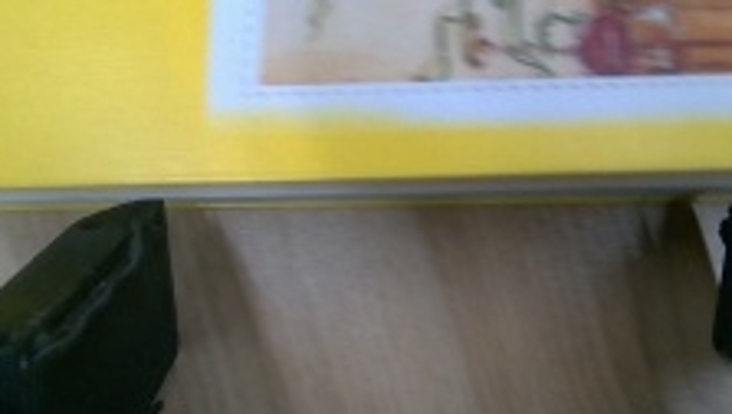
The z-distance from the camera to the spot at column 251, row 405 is 0.101 metres.
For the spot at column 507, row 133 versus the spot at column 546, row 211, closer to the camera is the spot at column 507, row 133.
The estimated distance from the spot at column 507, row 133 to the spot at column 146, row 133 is 0.042 metres.
